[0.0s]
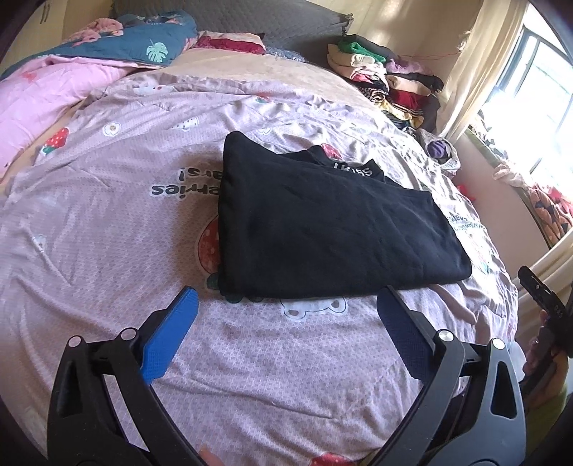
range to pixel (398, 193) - 0.38 m
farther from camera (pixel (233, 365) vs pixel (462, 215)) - Pixel (462, 215)
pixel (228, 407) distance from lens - 0.13 m
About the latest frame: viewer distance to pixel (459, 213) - 0.48 m
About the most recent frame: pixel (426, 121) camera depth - 1.49 m
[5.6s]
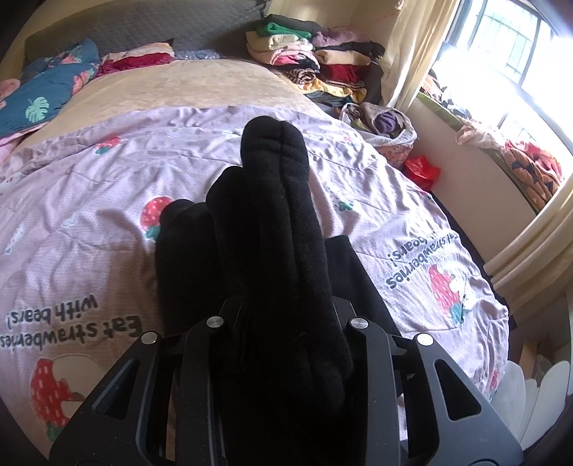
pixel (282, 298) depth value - 0.08 m
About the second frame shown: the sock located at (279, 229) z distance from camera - 0.09 m
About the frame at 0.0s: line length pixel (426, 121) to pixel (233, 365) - 2.14 m
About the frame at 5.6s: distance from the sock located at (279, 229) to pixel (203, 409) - 0.07 m
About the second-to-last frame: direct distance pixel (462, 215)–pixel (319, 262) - 0.56 m
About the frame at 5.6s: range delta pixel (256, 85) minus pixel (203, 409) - 0.73 m
